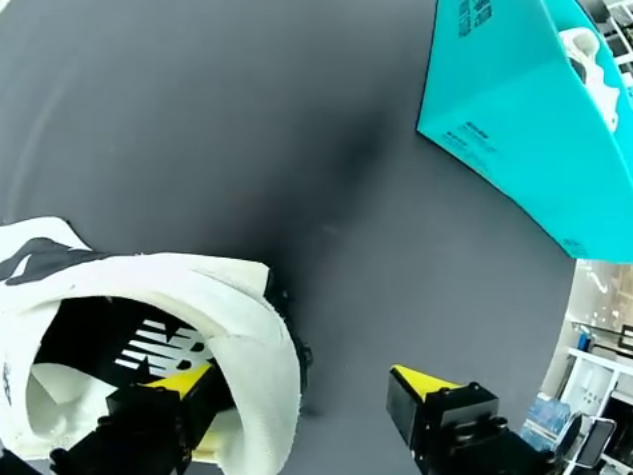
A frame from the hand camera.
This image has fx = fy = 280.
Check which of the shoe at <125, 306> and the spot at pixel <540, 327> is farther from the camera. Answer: the spot at pixel <540, 327>
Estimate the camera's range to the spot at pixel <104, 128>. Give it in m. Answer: about 0.147 m
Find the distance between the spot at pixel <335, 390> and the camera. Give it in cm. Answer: about 18.1 cm
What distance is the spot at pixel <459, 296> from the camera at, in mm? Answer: about 210 mm
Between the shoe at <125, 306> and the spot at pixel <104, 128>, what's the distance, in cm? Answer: about 13.0 cm
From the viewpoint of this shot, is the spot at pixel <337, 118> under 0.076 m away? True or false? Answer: false
